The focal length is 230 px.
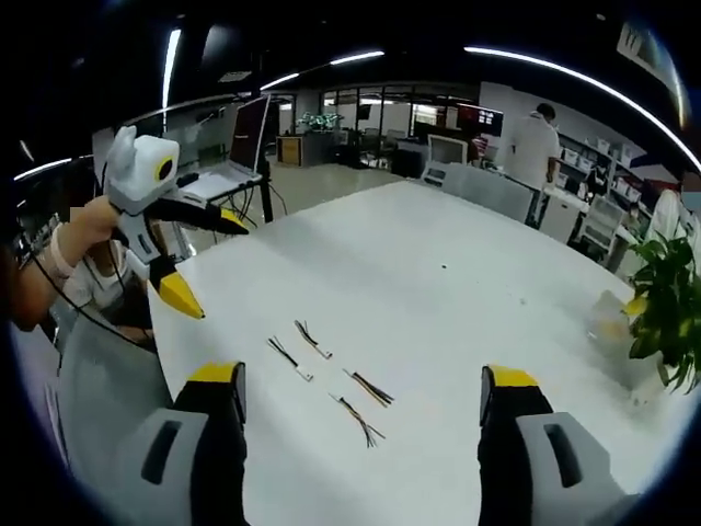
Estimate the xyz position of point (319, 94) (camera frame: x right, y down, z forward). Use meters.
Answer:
(-1.106, -4.865, 5.170)

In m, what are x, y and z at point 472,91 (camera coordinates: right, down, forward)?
(2.694, -4.127, 3.784)

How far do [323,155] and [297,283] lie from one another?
5.195m

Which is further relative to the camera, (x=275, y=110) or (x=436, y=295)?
(x=275, y=110)

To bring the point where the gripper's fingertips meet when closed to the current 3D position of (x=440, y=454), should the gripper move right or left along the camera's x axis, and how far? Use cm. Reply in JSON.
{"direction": "right", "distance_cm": 9.0}

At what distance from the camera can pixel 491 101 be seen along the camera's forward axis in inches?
147.16

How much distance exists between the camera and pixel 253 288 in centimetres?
43.7

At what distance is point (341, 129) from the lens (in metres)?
5.068

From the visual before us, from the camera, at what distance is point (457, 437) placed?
0.712 ft

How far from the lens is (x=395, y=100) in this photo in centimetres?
467.5

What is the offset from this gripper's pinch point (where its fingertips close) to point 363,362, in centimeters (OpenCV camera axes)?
(-0.4, 8.5, 19.2)

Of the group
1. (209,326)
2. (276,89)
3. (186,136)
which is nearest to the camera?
(209,326)

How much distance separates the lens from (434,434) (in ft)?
0.738

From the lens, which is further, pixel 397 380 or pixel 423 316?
pixel 423 316

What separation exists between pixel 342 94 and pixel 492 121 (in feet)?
14.648

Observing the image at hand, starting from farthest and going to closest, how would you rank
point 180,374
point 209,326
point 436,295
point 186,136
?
point 186,136, point 436,295, point 209,326, point 180,374

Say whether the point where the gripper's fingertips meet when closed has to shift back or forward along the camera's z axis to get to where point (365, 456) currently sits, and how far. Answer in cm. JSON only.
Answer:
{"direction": "forward", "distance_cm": 7.7}

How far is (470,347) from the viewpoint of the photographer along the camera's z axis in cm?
33.8

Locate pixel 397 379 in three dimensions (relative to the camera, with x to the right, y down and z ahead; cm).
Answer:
(5.5, 16.0, 29.7)

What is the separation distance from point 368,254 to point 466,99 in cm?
577.7

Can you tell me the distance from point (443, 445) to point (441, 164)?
255.6 centimetres

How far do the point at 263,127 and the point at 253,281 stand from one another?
419 mm

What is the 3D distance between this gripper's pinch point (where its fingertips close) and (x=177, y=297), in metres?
0.172

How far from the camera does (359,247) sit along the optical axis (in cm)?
58.2

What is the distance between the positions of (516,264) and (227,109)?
657.4cm

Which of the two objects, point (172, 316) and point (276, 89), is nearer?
point (172, 316)

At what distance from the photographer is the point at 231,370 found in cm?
8.8
